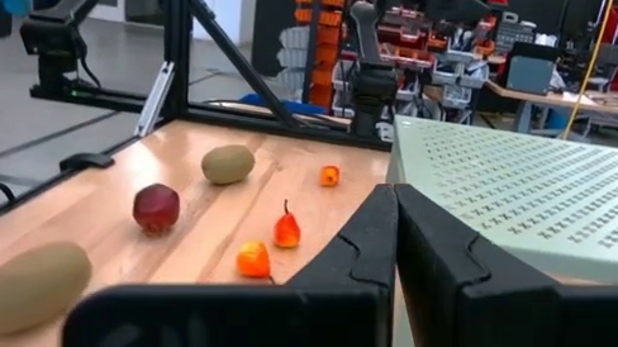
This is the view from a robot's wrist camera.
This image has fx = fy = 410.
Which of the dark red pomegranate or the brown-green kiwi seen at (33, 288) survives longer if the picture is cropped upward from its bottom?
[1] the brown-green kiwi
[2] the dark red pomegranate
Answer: 2
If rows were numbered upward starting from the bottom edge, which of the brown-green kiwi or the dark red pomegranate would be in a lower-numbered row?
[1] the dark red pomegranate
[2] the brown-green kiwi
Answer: 2
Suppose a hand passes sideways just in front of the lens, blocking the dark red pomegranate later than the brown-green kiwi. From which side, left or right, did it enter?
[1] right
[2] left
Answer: 2
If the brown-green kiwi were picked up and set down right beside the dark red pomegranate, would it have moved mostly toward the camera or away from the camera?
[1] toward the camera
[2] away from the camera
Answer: 2
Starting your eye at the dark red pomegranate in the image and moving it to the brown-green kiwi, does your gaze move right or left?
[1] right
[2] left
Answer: 2
